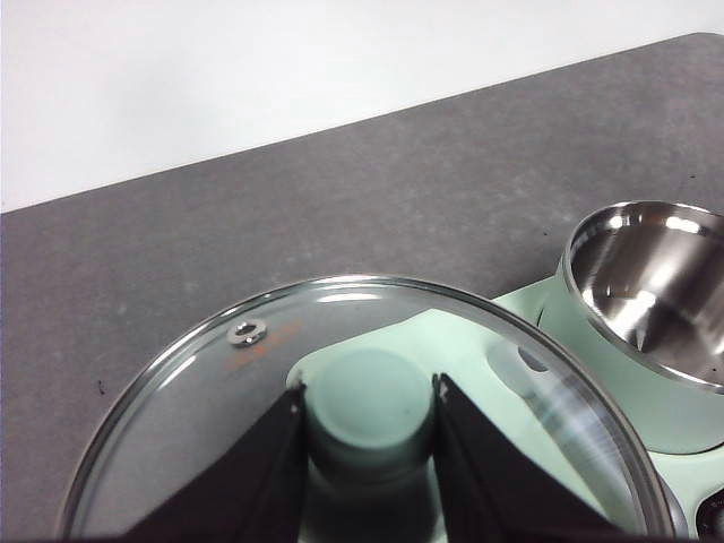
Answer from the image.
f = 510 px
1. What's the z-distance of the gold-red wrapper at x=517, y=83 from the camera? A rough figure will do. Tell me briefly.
I can't see the gold-red wrapper here.
2. Between pixel x=178, y=261 and pixel x=672, y=256, what's the distance? A rough figure will do. Tell me briefly.
That's roughly 45 centimetres.
3. Where in the image do you see the tape measure, and how far from the camera (in centimetres)?
I'd need a view that shows the tape measure, and this one doesn't.
4. Let me know the depth of the lid at x=205, y=420. A rough figure will do. Tell me briefly.
Roughly 16 centimetres.
